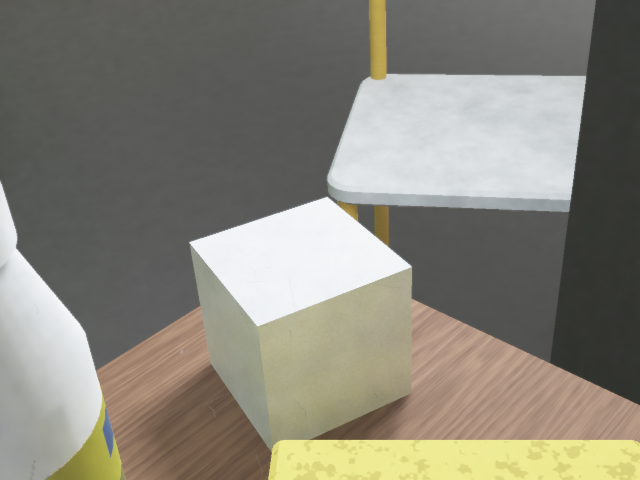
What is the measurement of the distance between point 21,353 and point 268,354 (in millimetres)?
95

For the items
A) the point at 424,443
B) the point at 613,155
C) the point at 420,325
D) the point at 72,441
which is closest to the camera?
the point at 72,441

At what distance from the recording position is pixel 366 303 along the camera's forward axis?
0.755ft

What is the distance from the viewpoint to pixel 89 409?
0.488 ft

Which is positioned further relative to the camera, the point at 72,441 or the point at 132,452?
the point at 132,452

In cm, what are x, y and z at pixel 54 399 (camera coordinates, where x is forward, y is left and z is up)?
(13.8, 4.6, -2.7)

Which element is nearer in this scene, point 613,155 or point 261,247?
point 261,247

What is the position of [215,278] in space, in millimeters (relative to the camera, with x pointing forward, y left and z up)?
(237, 31, -11)

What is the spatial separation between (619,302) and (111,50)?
9.033 feet

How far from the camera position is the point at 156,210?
6.524ft

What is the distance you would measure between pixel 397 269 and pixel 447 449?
5.4 cm

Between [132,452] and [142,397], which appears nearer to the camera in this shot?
[132,452]

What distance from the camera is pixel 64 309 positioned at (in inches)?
5.90

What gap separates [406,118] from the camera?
1259 millimetres

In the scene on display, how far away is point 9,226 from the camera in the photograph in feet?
0.435

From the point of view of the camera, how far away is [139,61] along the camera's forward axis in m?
2.909

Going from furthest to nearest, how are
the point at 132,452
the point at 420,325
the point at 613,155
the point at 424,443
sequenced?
the point at 613,155 > the point at 420,325 > the point at 132,452 > the point at 424,443

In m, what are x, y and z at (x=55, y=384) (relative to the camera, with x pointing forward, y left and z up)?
(0.139, 0.046, -0.025)

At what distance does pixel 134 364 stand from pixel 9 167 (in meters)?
2.131

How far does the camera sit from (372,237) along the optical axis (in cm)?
24.7

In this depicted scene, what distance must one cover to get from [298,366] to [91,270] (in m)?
1.631

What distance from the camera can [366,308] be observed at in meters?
0.231

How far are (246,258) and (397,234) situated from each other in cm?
160.3
